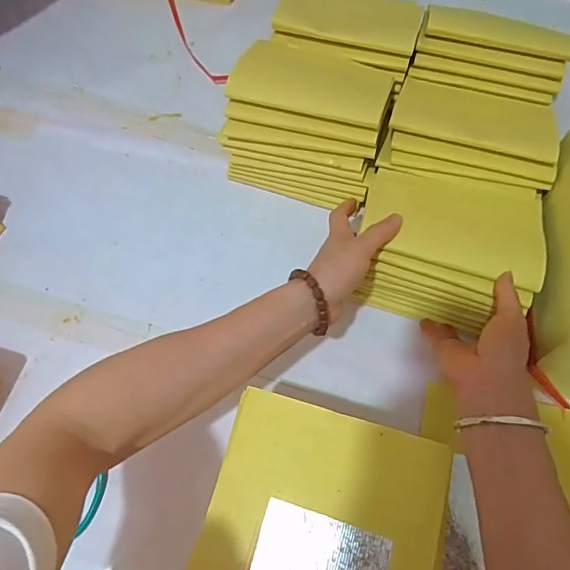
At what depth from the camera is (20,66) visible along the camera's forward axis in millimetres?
680

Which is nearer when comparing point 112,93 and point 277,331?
point 277,331

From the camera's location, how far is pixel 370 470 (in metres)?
0.354

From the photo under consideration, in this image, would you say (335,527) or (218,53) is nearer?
(335,527)

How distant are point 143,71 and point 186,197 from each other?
21.8 cm

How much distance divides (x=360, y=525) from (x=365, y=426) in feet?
0.221

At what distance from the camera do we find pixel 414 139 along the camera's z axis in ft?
1.614

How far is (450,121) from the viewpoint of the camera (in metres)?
0.483

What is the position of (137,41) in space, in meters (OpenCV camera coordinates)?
(-0.212, -0.348, 0.695)

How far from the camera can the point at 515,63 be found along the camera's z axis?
53.6cm

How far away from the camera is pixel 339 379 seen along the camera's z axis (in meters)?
0.492

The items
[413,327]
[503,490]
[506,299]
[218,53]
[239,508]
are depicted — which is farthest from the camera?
[218,53]

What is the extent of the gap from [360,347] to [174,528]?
242 millimetres

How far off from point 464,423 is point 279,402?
13.4 centimetres

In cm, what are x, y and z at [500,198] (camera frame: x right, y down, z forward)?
(22.0, -8.8, 49.4)

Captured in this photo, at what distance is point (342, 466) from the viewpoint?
14.04 inches

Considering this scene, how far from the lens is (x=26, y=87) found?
2.184 feet

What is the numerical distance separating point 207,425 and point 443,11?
20.27 inches

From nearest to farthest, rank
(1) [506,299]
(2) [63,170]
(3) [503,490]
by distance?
1. (3) [503,490]
2. (1) [506,299]
3. (2) [63,170]

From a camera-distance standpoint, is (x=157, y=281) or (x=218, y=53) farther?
(x=218, y=53)

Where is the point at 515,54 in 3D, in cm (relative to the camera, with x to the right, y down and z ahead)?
(25.4, -25.5, 53.6)

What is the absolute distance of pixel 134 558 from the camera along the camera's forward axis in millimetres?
421

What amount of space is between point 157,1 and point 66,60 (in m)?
0.170
